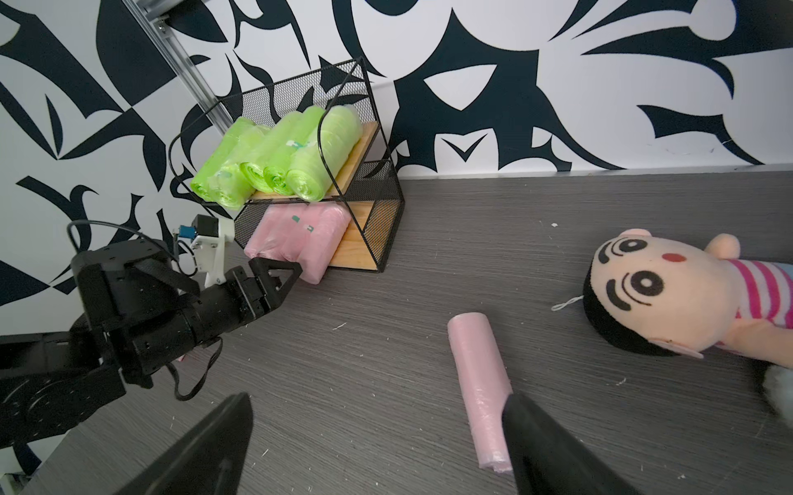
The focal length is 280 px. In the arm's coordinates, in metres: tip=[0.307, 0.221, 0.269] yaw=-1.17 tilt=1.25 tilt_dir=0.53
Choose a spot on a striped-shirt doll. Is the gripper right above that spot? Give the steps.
Striped-shirt doll: pixel (669, 291)
Where the gripper would land: (473, 492)
Gap right in the picture ≈ 0.196 m
Gap up in the picture ≈ 0.111 m
Picture right, in the arm's axes = (cos(yaw), sin(yaw)) = (cos(-1.17), sin(-1.17)) = (0.390, -0.921)
Picture up, in the arm's axes = (-sin(yaw), cos(yaw)) = (0.921, 0.390)
Move = gap right × picture right + gap up × picture up = 0.196 × (0.390, -0.921) + 0.111 × (0.921, 0.390) = (0.179, -0.137) m
Goal = tip + move = (0.307, 0.221) + (0.179, -0.137) = (0.486, 0.084) m
Distance to move = √(0.179² + (-0.137)²) = 0.225 m
Lined up (within 0.02 m)? 0.225 ≥ 0.02, so no
